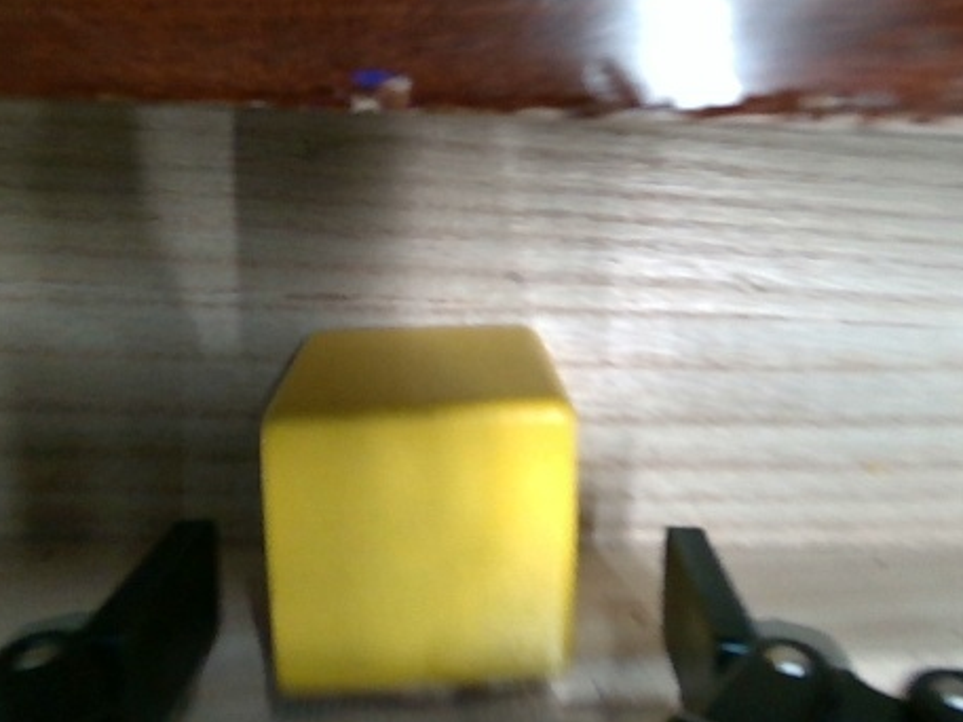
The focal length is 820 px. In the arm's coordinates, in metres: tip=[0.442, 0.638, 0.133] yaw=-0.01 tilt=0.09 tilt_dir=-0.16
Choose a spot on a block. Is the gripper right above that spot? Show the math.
Block: pixel (417, 505)
Spot straight below the gripper: (447, 551)
Error right in the picture ≈ -0.006 m
Error up in the picture ≈ 0.025 m
Picture right, in the arm's axes = (cos(yaw), sin(yaw)) = (cos(-0.01), sin(-0.01)) = (1.000, -0.010)
Picture up, in the arm's axes = (-sin(yaw), cos(yaw)) = (0.010, 1.000)
Move = error right · picture right + error up · picture up = -0.006 · (1.000, -0.010) + 0.025 · (0.010, 1.000) = (-0.006, 0.025) m
Goal = tip + move = (0.442, 0.638) + (-0.006, 0.025) = (0.436, 0.663) m
Length of the move = √((-0.006)² + 0.025²) = 0.026 m
Lined up (within 0.02 m)? 0.026 ≥ 0.02, so no
